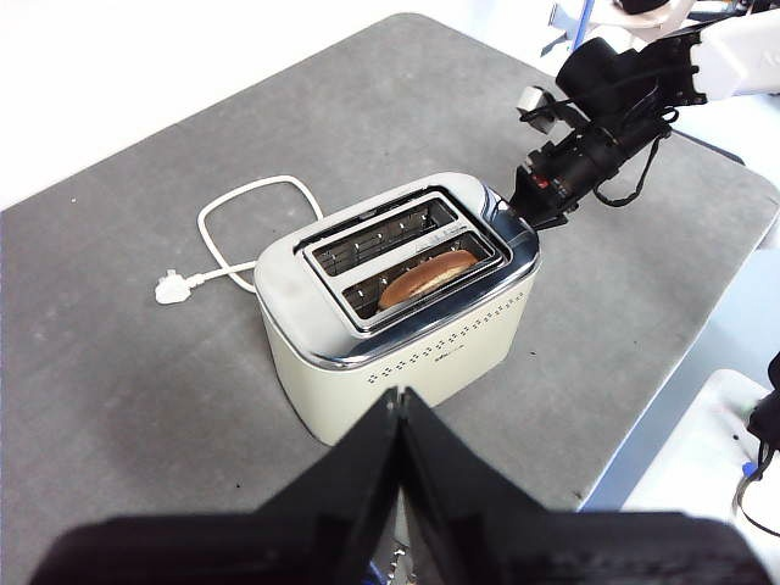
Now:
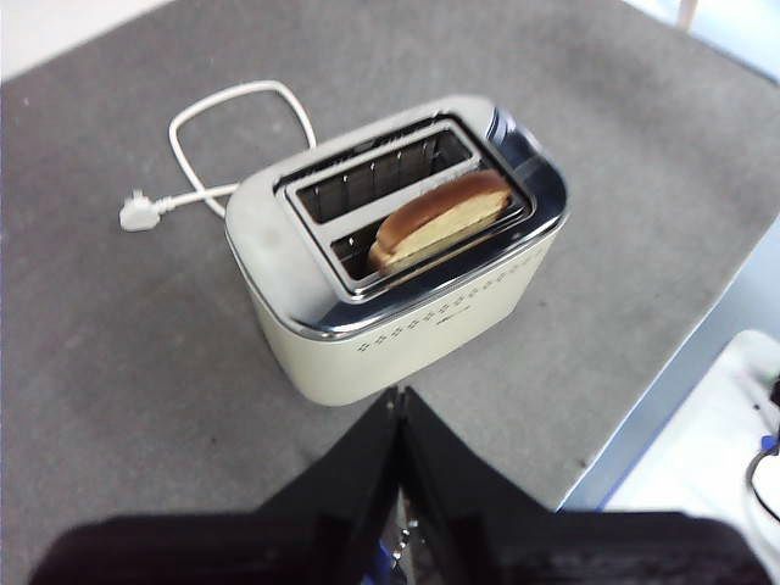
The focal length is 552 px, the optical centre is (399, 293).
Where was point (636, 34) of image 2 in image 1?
hidden
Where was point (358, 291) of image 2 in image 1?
[366, 328]
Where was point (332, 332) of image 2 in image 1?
[344, 362]
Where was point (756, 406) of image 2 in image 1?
[735, 436]
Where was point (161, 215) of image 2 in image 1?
[192, 289]
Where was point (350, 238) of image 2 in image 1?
[359, 289]
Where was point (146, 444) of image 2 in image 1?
[177, 490]
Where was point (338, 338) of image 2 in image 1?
[350, 367]
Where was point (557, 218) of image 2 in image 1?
[531, 265]
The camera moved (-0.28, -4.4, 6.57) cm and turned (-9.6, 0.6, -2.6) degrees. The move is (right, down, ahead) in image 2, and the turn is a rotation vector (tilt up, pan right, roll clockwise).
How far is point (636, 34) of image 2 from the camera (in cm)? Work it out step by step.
In image 1: hidden, so can't triangulate
Depth by eye: about 80.4 cm
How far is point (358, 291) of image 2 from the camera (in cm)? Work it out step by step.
In image 1: (366, 328)
Lens distortion: small
With the camera's turn undone = (366, 328) rotated by (9.6, -0.6, 2.6) degrees = (361, 234)
Shift in y = 234 - 291 = -57 px
Pixels from centre = 234 - 293 = -59 px
Depth = (focal length * move down - pixels from centre * move ahead) / shift = (552 * (-4.4) - (-59) * 6.57) / (-57) = (-2428.8 - (-387.63)) / (-57) = -2041.17 / (-57) = 35.8 cm
